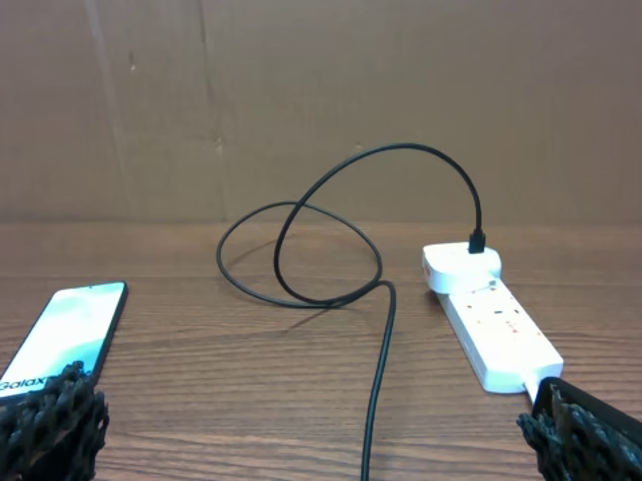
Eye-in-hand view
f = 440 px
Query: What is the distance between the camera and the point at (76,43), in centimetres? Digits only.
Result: 55.5
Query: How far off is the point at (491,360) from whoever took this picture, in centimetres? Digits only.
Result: 33.3
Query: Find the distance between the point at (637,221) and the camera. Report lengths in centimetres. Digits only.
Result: 60.9
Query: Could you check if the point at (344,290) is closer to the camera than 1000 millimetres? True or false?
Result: True.
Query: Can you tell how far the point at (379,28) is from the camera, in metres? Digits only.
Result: 0.523
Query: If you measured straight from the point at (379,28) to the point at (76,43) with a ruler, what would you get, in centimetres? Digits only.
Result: 38.6
